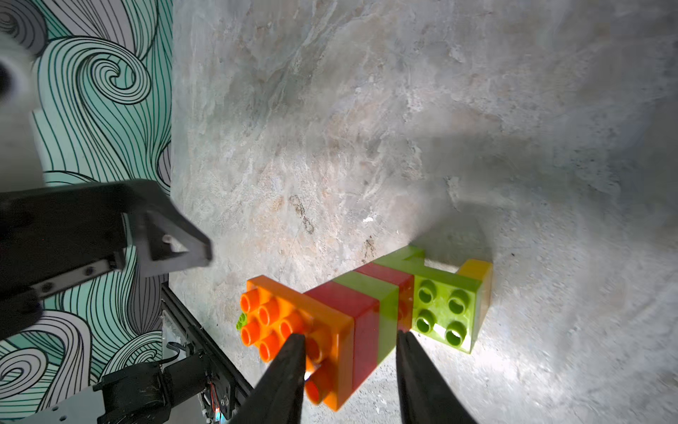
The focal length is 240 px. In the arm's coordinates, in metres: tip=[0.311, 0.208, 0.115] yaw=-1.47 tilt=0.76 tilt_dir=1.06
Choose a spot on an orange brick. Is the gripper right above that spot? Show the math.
Orange brick: pixel (281, 311)
Spot straight below the gripper: (347, 345)
Offset right in the image ≈ -0.029 m
Offset up in the image ≈ 0.008 m
Image right, in the arm's axes = (cos(yaw), sin(yaw)) = (cos(-1.47), sin(-1.47)) = (0.101, -0.995)
Image up, in the arm's axes = (-sin(yaw), cos(yaw)) = (0.995, 0.101)
Move = offset right × image right + offset up × image up = -0.029 × (0.101, -0.995) + 0.008 × (0.995, 0.101) = (0.005, 0.030) m
Target = tip + move = (0.311, 0.208) + (0.005, 0.030) = (0.316, 0.238) m
Distance to move = √(0.005² + 0.030²) = 0.030 m
Lined up (within 0.02 m)? 0.030 ≥ 0.02, so no
